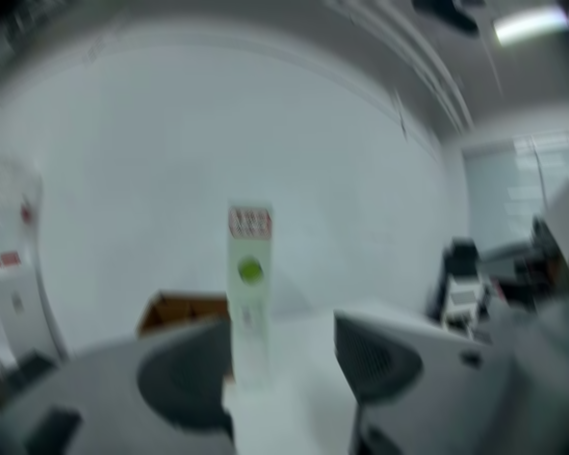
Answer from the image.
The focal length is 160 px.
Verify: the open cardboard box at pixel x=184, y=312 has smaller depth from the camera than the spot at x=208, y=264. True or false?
true

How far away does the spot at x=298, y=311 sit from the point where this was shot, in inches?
26.9in

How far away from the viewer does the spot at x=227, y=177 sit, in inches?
22.8in

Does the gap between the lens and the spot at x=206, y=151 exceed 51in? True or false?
false

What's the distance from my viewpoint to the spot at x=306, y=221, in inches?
27.9in

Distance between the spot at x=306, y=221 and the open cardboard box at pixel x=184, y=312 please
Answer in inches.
22.6in

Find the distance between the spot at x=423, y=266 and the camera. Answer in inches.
46.0in

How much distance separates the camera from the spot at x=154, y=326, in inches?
9.0in

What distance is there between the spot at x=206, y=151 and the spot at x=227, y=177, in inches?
5.3in

